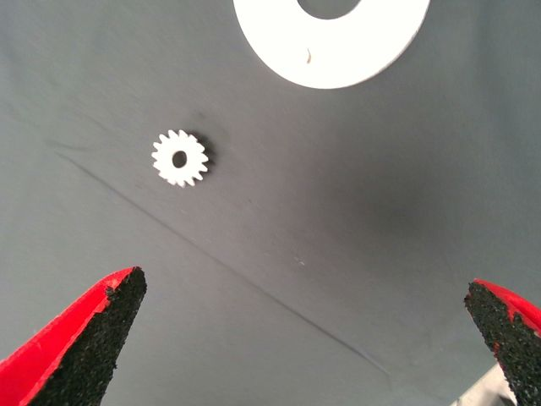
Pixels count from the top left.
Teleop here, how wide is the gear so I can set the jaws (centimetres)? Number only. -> 3.9
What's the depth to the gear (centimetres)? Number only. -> 25.1
